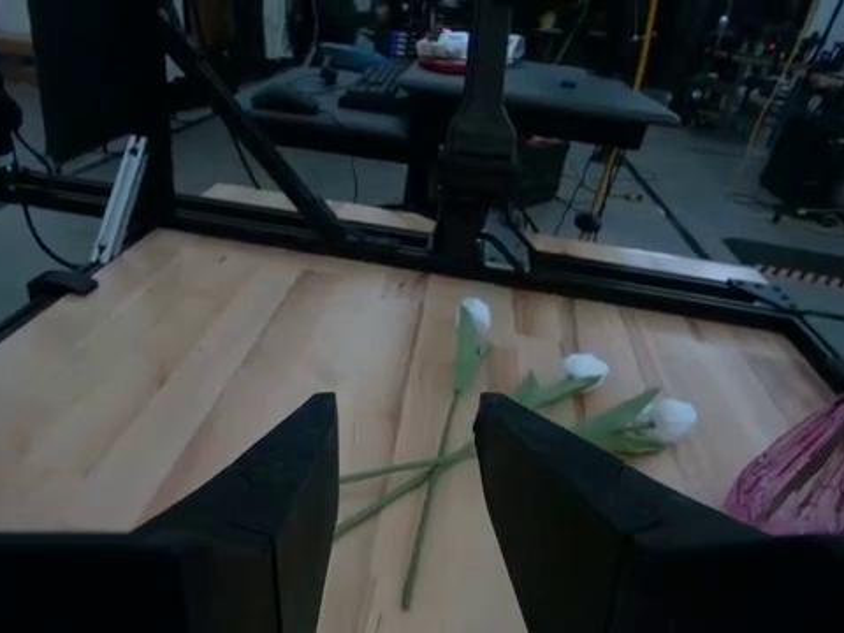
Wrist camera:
To aim the TCP right at the pink vase at column 804, row 491, is that up or down in the image? -> down
To aim the TCP right at the green stem at column 445, row 436, is that up or down in the image? -> down
Should the TCP slide left or right to align with the green stem at column 445, row 436? -> right
Must the jaws be moved left so they line up with the pink vase at column 804, row 491? Reply YES or NO. -> NO
Would the hand remain short of the green stem at column 445, row 436 following a 12 centimeters forward move along its axis? Reply YES or NO. -> YES
With 40 centimeters more along my pointing direction, would I still be short of the pink vase at column 804, row 491? Reply YES or NO. -> NO
